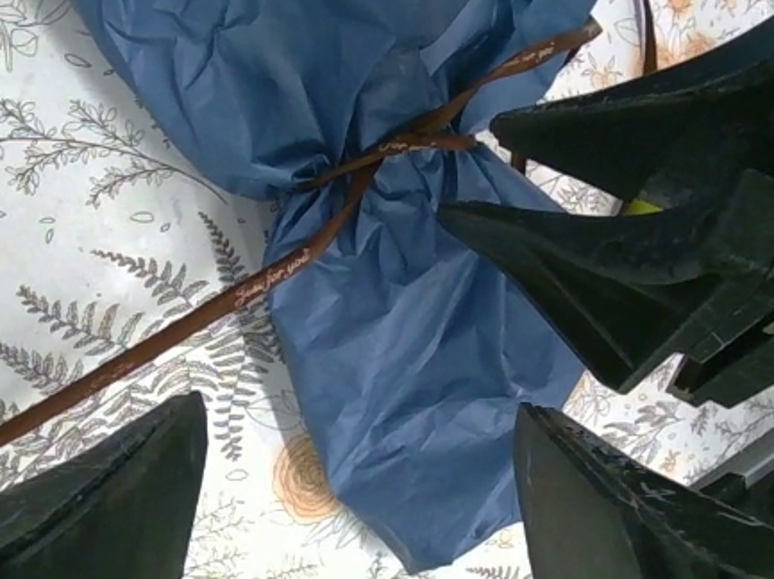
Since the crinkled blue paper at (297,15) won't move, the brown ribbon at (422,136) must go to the left in the image to meet it.
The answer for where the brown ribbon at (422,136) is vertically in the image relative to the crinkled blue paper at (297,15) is down.
